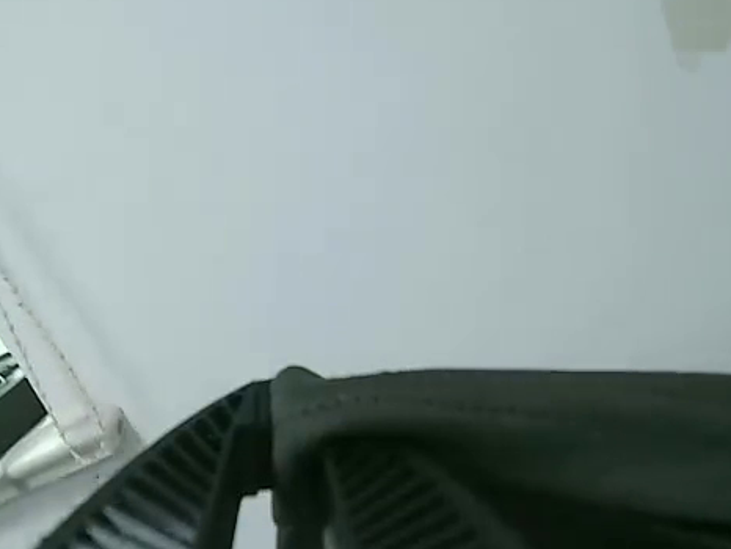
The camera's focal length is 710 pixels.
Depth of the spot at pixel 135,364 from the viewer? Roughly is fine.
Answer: 60 cm.
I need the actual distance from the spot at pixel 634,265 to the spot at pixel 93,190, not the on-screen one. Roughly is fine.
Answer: 43 cm.
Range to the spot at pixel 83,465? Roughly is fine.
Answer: 61 cm.
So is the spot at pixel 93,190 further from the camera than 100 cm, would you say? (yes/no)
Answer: No.
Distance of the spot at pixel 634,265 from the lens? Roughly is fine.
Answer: 58 cm.
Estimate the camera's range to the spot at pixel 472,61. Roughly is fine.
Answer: 52 cm.
